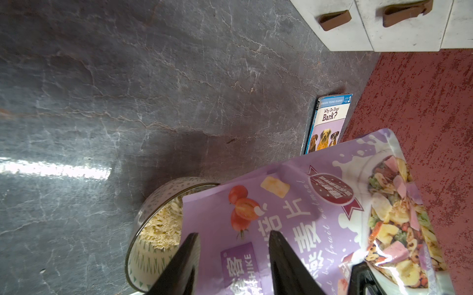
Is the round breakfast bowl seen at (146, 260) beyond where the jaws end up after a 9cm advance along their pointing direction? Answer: no
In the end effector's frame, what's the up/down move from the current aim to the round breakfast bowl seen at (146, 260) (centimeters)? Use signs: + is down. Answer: 8.4
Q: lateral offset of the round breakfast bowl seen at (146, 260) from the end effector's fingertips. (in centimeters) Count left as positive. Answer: 8.8
